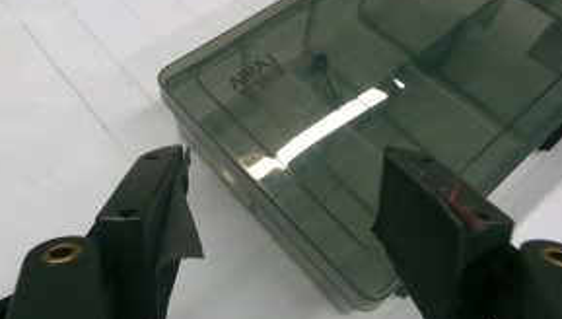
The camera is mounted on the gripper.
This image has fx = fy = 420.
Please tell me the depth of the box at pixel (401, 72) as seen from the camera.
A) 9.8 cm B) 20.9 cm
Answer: B) 20.9 cm
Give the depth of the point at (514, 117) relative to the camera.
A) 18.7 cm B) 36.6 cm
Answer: A) 18.7 cm
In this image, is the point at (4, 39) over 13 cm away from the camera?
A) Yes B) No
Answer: A) Yes
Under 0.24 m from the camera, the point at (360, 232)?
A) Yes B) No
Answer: A) Yes
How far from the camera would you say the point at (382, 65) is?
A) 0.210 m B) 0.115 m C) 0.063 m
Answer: A) 0.210 m
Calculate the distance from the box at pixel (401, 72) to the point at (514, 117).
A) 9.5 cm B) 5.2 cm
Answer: B) 5.2 cm
